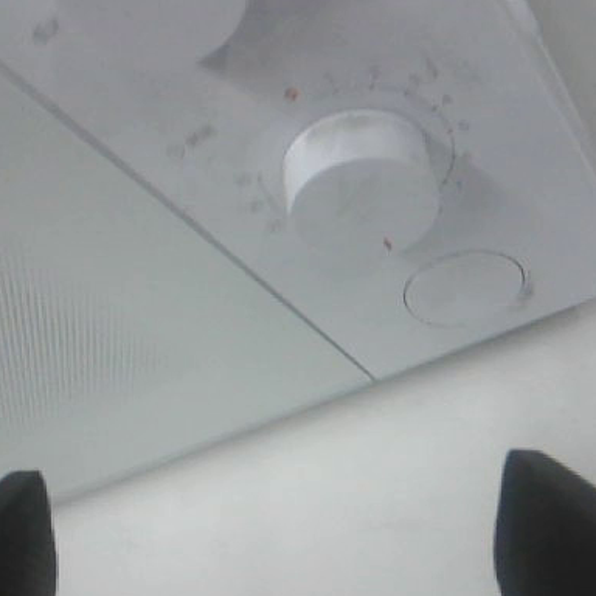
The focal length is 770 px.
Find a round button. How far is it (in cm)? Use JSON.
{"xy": [463, 289], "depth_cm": 23.0}
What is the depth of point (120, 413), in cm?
29.1
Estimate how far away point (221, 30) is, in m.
0.148
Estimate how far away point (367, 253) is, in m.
0.197
